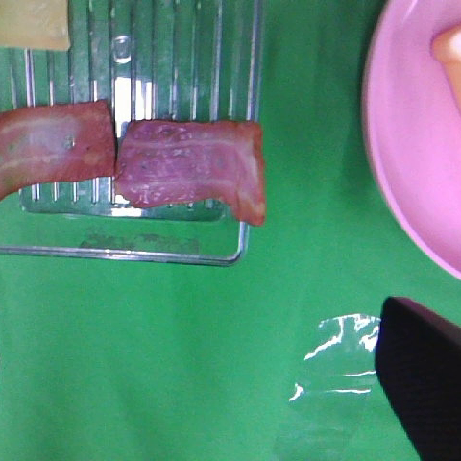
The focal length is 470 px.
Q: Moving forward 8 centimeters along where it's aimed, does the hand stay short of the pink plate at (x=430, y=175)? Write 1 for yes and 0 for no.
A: 1
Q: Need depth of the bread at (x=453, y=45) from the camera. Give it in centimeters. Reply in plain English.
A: It's about 22.6 centimeters away.
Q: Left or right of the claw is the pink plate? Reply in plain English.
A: It's right for the pink plate.
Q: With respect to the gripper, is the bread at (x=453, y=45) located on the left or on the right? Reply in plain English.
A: For the bread at (x=453, y=45), it's right.
